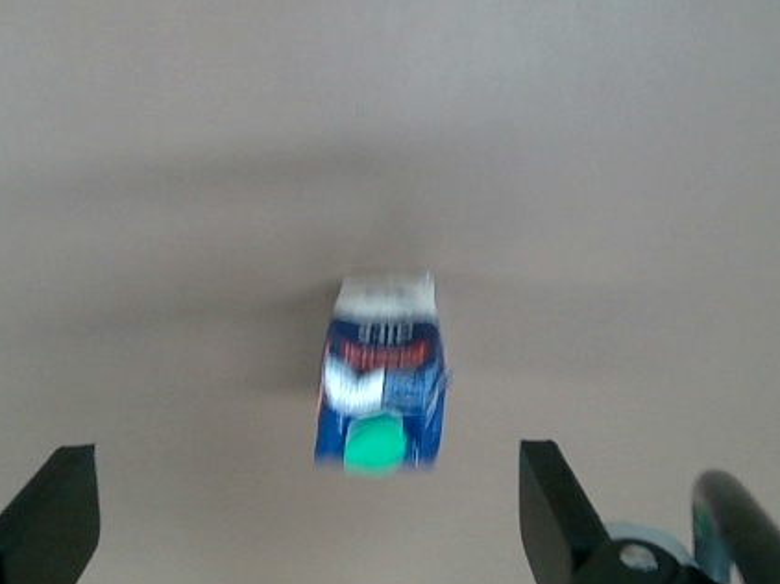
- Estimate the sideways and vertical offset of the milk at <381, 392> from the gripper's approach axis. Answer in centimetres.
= 2.7 right and 7.7 down
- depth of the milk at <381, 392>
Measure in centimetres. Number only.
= 39.5
